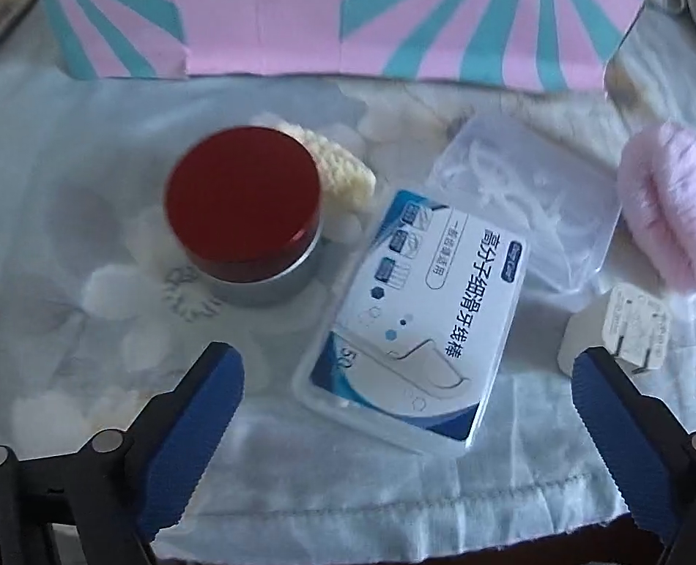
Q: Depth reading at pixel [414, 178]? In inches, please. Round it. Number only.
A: 7
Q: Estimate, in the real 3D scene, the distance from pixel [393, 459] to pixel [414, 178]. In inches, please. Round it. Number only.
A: 4
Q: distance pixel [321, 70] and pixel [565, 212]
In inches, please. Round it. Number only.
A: 5
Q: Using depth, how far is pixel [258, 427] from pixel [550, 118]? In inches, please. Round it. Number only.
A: 8
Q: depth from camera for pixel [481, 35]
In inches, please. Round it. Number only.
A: 7
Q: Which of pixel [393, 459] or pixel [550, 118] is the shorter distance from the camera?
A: pixel [393, 459]
